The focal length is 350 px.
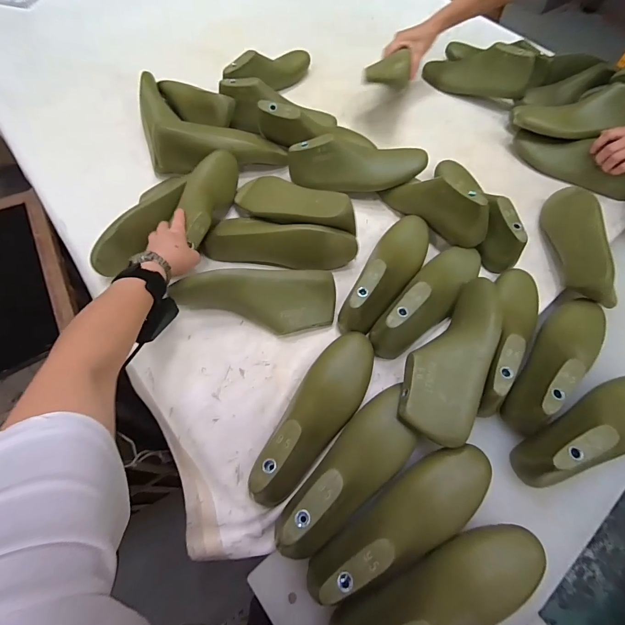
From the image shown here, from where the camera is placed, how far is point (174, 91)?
0.74 meters

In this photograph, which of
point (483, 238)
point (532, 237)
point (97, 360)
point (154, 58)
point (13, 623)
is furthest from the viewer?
point (154, 58)

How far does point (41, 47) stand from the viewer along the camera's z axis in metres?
0.88

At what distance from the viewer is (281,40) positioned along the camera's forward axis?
997 mm

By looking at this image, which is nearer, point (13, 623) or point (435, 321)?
point (13, 623)

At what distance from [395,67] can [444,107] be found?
0.22m

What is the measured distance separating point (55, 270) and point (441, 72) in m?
0.99

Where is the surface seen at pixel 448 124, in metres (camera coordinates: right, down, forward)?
(0.325, -0.451, 0.829)

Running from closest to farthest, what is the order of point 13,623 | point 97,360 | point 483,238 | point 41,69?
point 13,623 → point 97,360 → point 483,238 → point 41,69

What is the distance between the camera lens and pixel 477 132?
0.82m

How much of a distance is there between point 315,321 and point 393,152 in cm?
36.0

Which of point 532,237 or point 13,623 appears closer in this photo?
point 13,623

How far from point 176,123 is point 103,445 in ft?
2.40

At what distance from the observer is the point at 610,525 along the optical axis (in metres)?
0.50

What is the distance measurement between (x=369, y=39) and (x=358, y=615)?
4.079 feet

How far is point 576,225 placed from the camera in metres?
0.62

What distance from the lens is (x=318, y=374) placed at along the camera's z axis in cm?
47.8

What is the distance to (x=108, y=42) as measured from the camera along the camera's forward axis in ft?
3.15

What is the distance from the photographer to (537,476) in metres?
0.43

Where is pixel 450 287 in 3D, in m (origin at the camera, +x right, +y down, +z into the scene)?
(0.219, -0.040, 0.551)

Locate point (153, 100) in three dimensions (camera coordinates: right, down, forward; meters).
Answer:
(-0.338, -0.453, 0.738)

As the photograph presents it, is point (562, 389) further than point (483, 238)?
No

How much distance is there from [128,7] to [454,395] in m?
1.40
